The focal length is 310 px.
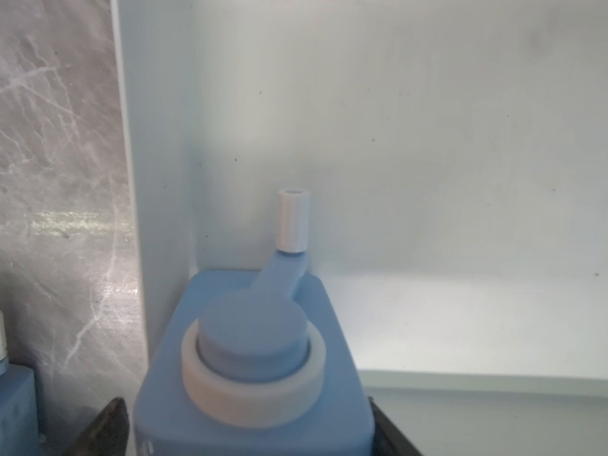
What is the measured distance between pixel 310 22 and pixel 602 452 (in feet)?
0.667

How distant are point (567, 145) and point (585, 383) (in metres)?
0.109

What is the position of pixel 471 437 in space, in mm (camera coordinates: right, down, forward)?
(71, 86, 153)

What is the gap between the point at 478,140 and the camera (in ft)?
0.434

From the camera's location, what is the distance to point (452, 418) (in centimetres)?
15.9

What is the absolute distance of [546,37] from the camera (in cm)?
12.7

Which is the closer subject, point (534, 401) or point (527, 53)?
point (527, 53)

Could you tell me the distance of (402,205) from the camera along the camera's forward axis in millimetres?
135

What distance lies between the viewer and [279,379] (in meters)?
0.065

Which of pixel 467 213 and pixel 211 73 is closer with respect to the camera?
pixel 211 73

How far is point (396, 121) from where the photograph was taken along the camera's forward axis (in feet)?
0.413

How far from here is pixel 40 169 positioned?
4.33 inches

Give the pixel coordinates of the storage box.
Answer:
(157, 110)

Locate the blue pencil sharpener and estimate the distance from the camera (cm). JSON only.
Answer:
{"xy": [253, 351], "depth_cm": 6.4}

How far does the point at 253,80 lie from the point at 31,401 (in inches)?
6.86

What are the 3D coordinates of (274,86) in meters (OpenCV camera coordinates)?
(-0.012, -0.048, 0.115)

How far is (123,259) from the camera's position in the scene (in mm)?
125

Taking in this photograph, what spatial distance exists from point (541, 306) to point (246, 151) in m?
0.141
